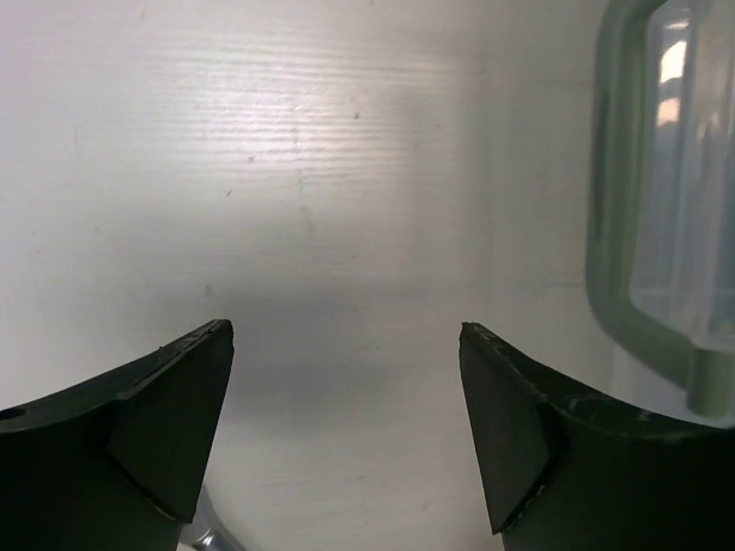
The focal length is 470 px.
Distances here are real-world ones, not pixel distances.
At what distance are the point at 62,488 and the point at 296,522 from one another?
24.9cm

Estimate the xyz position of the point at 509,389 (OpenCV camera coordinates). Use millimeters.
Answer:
(30, 24, 98)

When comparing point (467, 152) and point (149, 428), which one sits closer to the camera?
point (149, 428)

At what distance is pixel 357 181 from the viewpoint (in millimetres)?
248

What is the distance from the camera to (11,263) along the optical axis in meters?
0.227

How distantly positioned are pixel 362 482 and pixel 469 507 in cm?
7.6

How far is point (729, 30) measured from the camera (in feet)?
0.852

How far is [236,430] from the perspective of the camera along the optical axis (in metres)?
0.265

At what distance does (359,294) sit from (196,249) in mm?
89

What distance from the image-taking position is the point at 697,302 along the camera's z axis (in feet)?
0.967

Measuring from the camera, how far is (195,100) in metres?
0.226

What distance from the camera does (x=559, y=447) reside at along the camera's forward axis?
0.074 metres

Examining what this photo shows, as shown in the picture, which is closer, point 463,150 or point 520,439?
point 520,439

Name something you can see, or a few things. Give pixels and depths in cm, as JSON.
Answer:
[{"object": "lid handle", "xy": [615, 228], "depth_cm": 27.9}]

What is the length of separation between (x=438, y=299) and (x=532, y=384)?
0.581 feet

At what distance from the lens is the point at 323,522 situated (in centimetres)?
28.8

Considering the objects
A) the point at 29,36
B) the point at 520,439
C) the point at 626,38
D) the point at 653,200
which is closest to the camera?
the point at 520,439

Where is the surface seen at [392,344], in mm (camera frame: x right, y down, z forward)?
(14, 40, 271)
